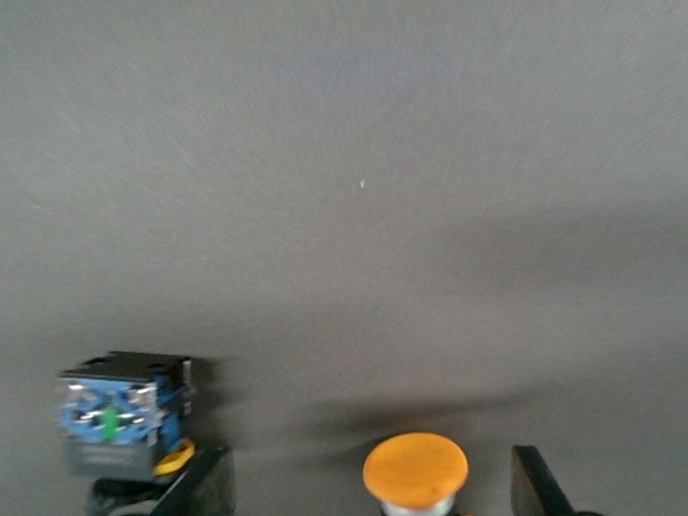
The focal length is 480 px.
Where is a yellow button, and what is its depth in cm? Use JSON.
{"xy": [413, 471], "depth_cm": 17.6}
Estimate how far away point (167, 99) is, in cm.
17.0
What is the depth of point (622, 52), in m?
0.163
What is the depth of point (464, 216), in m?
0.177
